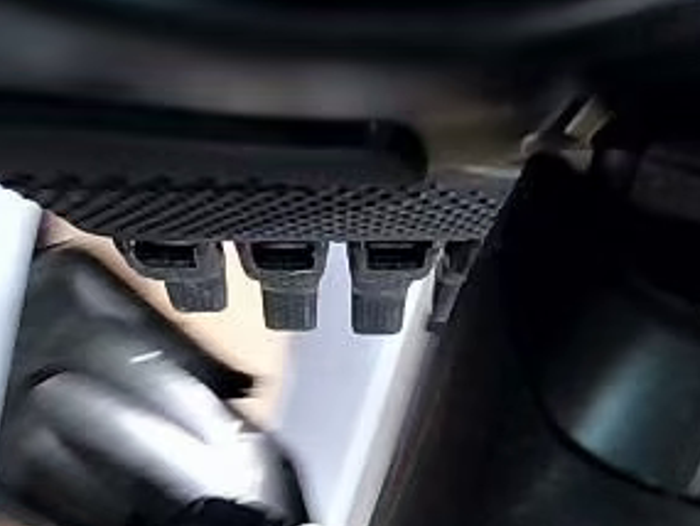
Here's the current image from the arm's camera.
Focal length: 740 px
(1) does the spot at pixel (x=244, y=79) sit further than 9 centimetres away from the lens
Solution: No.
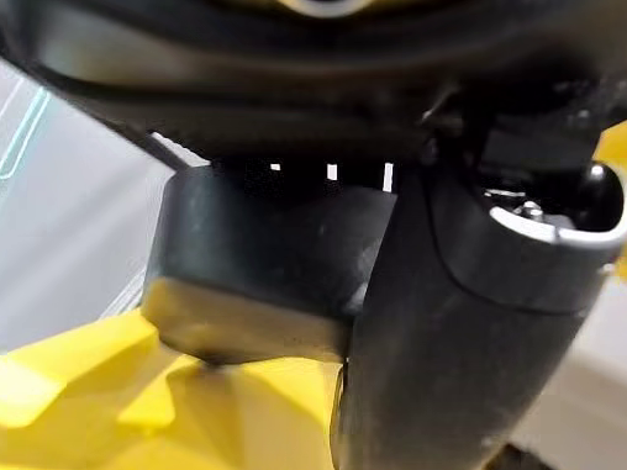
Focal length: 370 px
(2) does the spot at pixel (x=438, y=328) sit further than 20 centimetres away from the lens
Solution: No.
